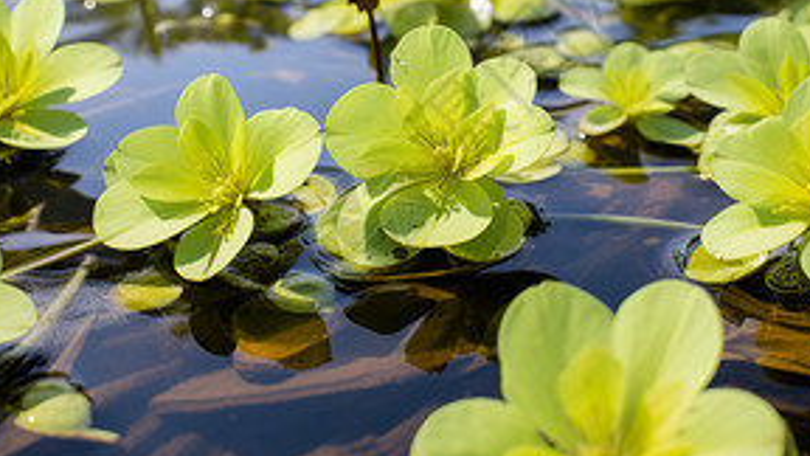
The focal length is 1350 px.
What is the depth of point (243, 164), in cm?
36.5
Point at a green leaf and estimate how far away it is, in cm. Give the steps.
Pixel: (547, 353)
Edge pixels: (532, 426), (561, 285)
Apparent size = √((561 − 532)² + (426 − 285)²) = 144 px
True size ≈ 3.1 cm
Distance = focal length × true size ÷ apparent size = 1350 × 3.1 ÷ 144 = 29.1 cm
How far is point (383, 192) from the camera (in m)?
0.37
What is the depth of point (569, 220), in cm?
38.8
